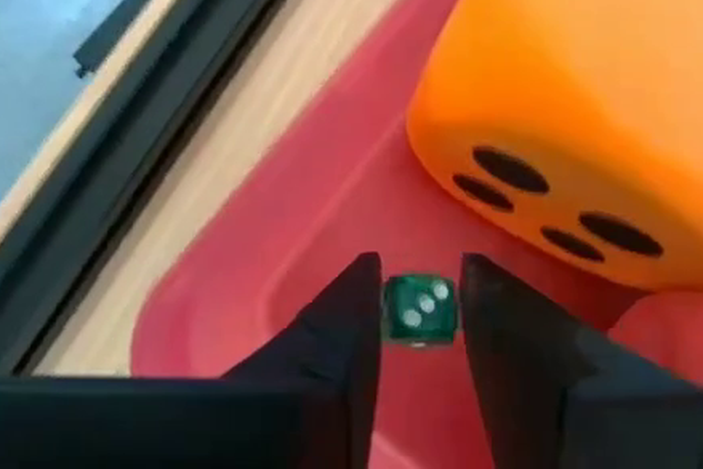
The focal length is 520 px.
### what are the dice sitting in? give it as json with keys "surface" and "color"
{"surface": "tray", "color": "red"}

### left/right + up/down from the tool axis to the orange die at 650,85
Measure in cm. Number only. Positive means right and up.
[+3.3, +4.3]

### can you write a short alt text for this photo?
gripper reaching for a tiny green die

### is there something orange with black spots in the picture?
yes, there is

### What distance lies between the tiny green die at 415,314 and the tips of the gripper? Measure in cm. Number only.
1.5

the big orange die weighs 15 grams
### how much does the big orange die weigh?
the big orange die weighs 15 grams.

